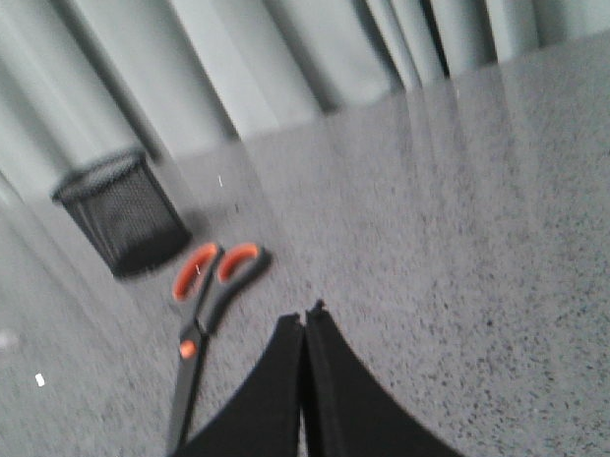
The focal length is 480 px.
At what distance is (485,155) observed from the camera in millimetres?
402

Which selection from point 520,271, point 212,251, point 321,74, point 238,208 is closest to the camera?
point 520,271

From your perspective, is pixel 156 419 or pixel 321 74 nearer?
pixel 156 419

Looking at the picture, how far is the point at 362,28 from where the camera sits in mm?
618

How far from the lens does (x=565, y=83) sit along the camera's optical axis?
0.459m

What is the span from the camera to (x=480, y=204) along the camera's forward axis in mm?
345

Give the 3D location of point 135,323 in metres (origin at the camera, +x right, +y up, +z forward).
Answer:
(-0.133, -0.075, 0.383)

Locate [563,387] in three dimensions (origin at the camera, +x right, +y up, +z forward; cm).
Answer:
(11.2, -6.9, 21.2)

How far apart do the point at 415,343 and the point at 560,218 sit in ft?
0.417

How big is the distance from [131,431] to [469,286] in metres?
0.215

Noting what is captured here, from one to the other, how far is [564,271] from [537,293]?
21 mm

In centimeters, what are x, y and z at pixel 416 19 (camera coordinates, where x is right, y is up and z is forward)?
(13.5, 25.3, 58.1)

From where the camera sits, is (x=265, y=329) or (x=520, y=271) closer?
(x=520, y=271)

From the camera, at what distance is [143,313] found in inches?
15.46

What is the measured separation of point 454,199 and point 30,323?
0.386 m

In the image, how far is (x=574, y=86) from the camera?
44.6 centimetres

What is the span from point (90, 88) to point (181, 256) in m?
0.388

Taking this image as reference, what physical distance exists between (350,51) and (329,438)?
633mm

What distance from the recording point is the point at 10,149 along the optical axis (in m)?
0.784

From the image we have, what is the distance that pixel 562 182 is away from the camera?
33.2cm

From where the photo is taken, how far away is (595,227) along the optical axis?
0.284 metres

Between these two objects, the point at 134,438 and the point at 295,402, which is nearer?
the point at 295,402

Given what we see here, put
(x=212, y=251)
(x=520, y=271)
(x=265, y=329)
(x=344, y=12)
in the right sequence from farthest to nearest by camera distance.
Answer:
(x=344, y=12) > (x=212, y=251) > (x=265, y=329) > (x=520, y=271)
